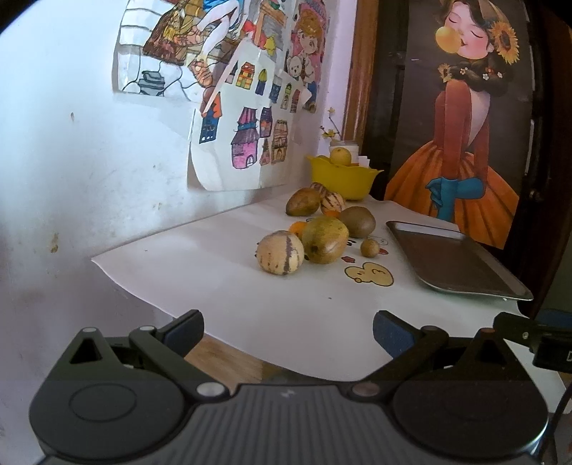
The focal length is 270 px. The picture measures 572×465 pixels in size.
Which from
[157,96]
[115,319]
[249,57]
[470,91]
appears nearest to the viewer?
[157,96]

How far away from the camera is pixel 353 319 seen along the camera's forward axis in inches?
8.56

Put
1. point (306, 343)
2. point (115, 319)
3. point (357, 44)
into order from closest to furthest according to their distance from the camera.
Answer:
point (306, 343) → point (115, 319) → point (357, 44)

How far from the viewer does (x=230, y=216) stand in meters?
0.426

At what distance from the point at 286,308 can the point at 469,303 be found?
0.745ft

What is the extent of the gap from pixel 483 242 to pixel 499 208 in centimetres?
16.2

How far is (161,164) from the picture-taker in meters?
0.293

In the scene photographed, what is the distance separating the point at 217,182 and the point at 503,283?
0.473 metres

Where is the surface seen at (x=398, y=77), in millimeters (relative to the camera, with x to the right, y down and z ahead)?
(437, -675, 824)

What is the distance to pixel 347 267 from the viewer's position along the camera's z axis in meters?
0.316

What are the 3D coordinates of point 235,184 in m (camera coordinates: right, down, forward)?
(-0.089, -0.109, 0.438)

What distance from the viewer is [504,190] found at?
0.793 metres

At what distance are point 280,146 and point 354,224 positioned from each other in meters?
0.276

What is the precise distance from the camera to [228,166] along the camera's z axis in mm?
412

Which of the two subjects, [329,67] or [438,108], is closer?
[329,67]

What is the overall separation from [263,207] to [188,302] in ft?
1.102

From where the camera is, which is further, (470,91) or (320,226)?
(470,91)

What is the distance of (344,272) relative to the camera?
304 millimetres

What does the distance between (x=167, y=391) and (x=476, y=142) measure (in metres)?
1.159

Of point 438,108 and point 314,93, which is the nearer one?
point 314,93

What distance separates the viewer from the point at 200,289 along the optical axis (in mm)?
224

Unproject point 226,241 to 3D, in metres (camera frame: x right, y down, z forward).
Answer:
(-0.078, -0.008, 0.333)

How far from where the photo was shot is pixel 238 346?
17.0cm
